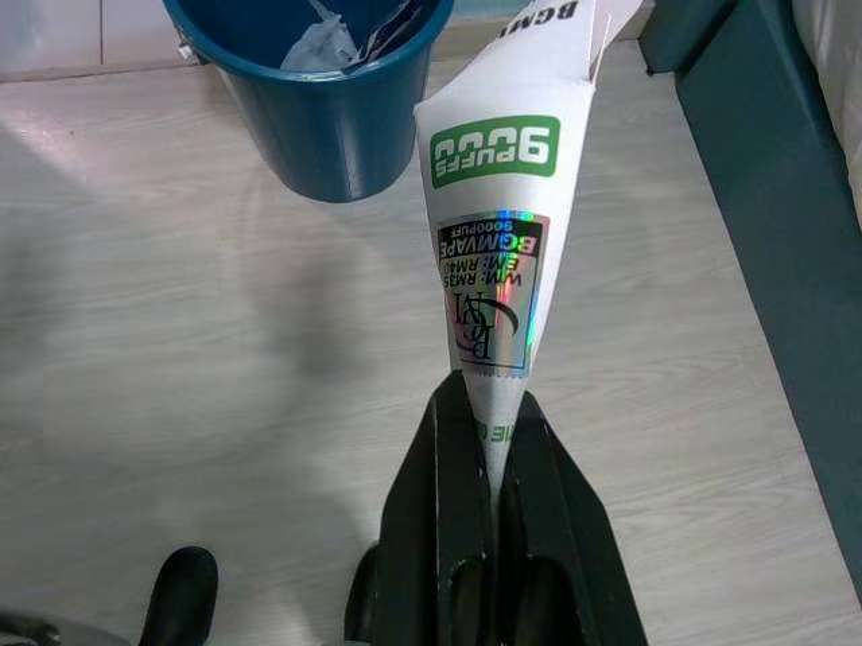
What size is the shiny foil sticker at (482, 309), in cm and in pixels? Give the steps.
Physical size ≈ 2.1 cm
Edge pixels: (474, 371), (495, 212)
Size in pixels = √((495 − 474)² + (371 − 212)²) = 160 px
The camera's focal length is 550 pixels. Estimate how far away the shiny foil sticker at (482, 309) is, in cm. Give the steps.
Distance = focal length × physical size ÷ size in pixels = 550 × 2.1 ÷ 160 = 7.2 cm
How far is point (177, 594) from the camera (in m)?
0.61
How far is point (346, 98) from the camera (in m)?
0.55
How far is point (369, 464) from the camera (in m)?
0.69
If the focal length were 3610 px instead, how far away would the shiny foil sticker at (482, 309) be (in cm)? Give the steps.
Distance = focal length × physical size ÷ size in pixels = 3610 × 2.1 ÷ 160 = 47.4 cm
